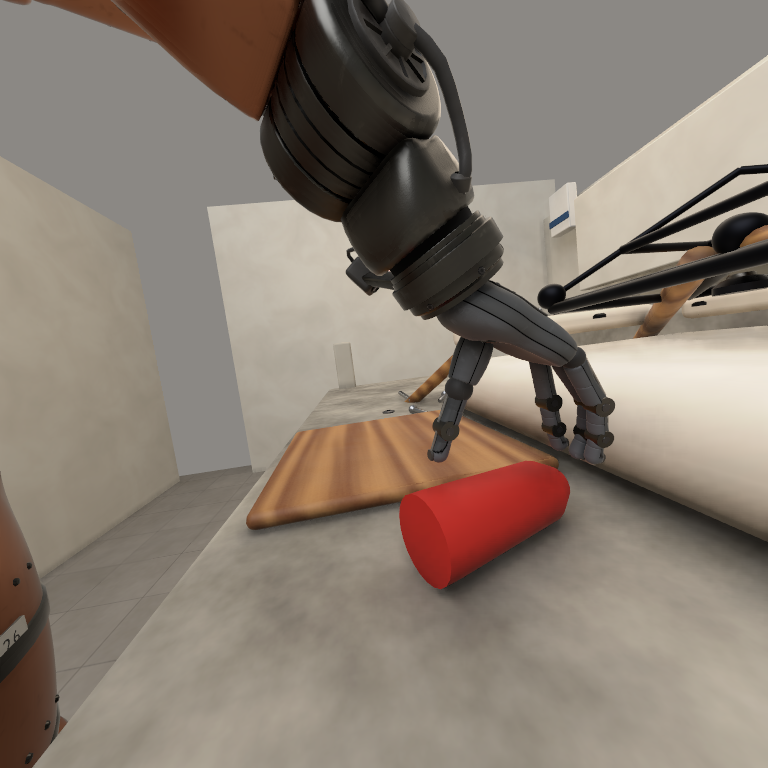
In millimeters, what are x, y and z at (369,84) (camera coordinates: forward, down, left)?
(114, -111, 5)

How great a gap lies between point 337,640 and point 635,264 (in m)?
2.187

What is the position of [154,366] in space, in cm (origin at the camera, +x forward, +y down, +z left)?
(264.6, -15.2, 199.0)

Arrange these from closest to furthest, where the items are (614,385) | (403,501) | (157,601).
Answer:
(403,501), (614,385), (157,601)

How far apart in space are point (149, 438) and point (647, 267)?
354.1cm

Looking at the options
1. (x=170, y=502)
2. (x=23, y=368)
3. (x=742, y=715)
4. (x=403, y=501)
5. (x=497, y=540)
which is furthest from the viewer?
(x=170, y=502)

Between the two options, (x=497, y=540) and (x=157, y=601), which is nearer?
(x=497, y=540)

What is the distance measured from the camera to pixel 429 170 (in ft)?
0.437

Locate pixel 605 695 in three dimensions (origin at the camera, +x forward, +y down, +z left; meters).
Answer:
(0.122, 0.125, -0.089)

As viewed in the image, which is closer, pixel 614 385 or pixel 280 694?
pixel 280 694

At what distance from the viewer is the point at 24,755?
276 mm

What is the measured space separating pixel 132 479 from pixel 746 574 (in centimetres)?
295.7

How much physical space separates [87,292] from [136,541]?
165.8 centimetres

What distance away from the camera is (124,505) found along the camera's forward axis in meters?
2.125

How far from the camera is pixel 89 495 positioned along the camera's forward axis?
73.70 inches

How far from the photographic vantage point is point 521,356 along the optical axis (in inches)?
8.18

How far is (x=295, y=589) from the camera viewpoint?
0.202 meters

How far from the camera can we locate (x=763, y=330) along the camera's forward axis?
0.470m

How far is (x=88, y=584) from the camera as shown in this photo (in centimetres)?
144.6

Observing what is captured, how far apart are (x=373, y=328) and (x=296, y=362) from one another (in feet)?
2.461

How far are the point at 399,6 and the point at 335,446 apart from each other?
0.430m

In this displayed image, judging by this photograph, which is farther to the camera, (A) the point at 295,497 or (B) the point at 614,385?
(A) the point at 295,497

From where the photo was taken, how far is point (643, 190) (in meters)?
1.561
